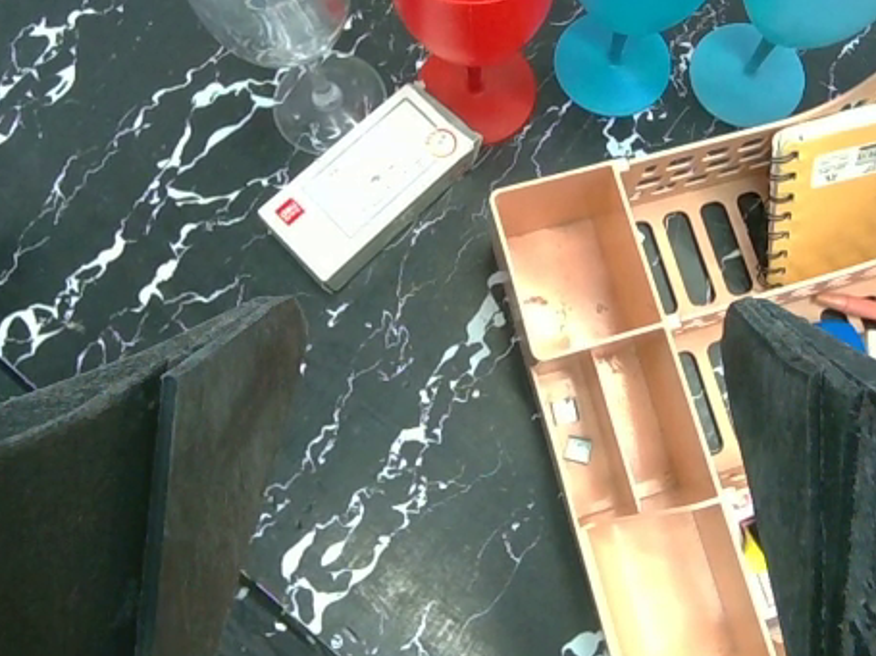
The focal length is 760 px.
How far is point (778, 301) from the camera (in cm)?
41.3
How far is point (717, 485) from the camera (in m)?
0.327
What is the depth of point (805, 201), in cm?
39.9
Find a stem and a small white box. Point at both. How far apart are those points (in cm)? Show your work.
Stem: at (751, 66), depth ≈ 47.1 cm
Small white box: at (393, 166), depth ≈ 41.8 cm
Difference in the image plane ≈ 22.2 cm
Depth difference = 47.1 - 41.8 = 5.3 cm
Total distance = sqrt(difference in the image plane^2 + depth difference^2) = sqrt(22.2^2 + 5.3^2) = 22.8 cm
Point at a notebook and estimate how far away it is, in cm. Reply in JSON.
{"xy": [842, 162], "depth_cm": 39.2}
